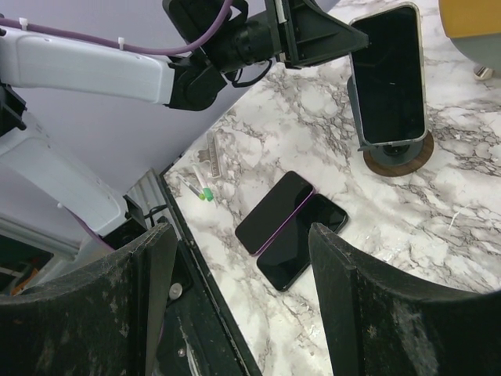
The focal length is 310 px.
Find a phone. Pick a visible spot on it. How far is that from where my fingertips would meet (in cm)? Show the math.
Where the fingertips would meet: at (240, 230), depth: about 14.9 cm
Phone: at (284, 260), depth: about 44.4 cm
Ahead = object depth - fingertip depth = 44.4 - 14.9 = 29.5 cm
Right of the fingertips: about 5.2 cm
Down from the fingertips: about 8.2 cm
Total distance = sqrt(ahead^2 + right^2 + down^2) = sqrt(29.5^2 + 5.2^2 + 8.2^2) = 31.1 cm
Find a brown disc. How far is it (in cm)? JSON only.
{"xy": [390, 171], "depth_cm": 42.8}
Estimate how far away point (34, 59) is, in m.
0.320
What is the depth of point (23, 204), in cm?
69.7
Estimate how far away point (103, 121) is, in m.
0.686
